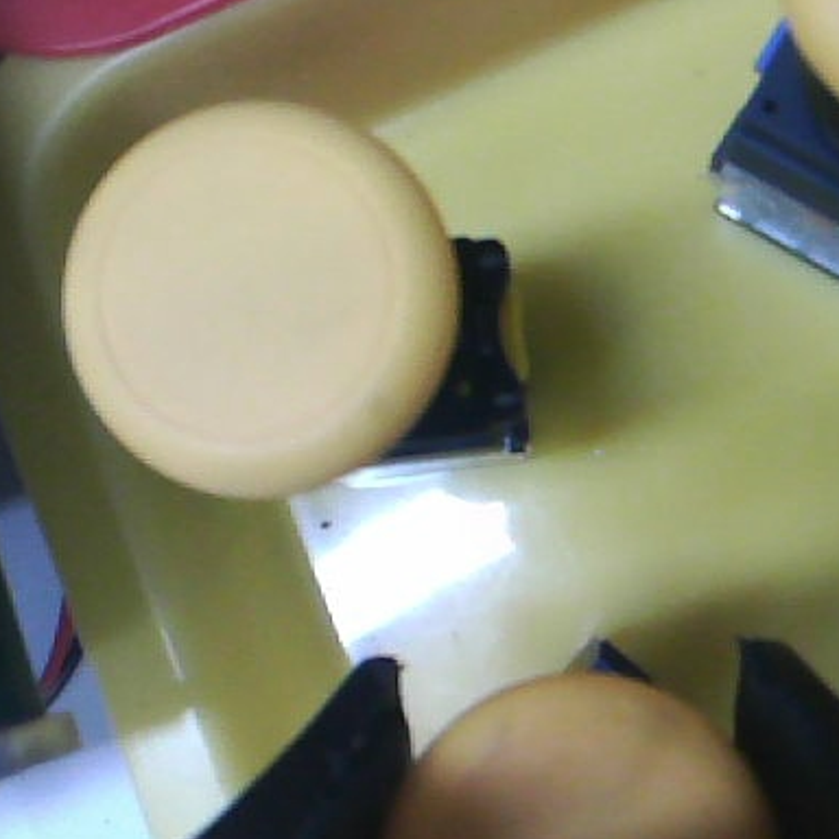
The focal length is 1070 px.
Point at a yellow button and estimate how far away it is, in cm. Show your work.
Location: (261, 291)
Edges: (82, 381), (435, 213)
Span in the image = sqrt((435 - 82)^2 + (381 - 213)^2) = 391 px
Real span: about 3.8 cm
Distance = focal length * real span / span in the image = 1070 * 3.8 / 391 = 10.4 cm
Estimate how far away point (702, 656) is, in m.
0.17
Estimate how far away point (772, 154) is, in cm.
14.4
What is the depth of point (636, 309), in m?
0.18
